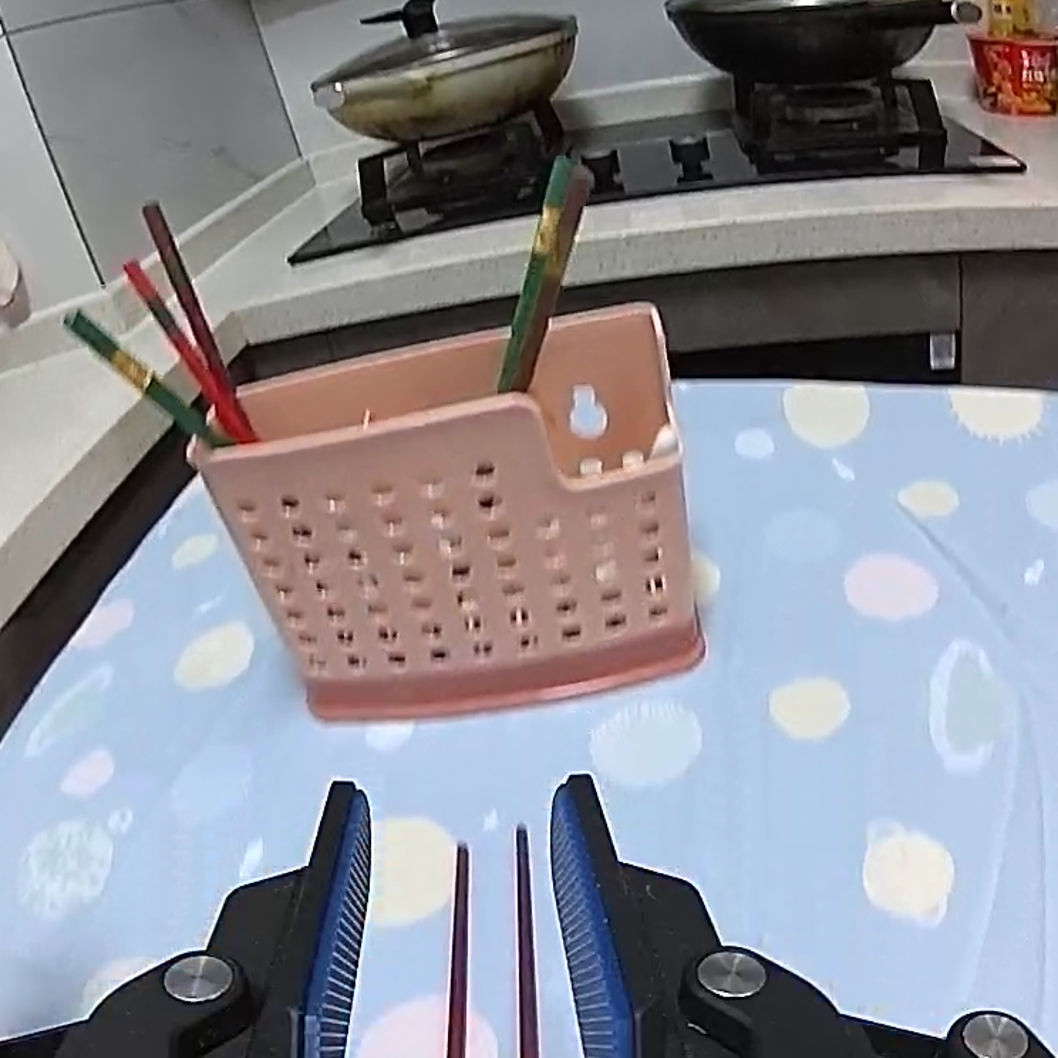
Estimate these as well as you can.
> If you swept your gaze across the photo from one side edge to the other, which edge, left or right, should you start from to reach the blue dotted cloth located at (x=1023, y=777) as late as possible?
left
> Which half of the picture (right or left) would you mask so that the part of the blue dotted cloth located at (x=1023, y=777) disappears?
right
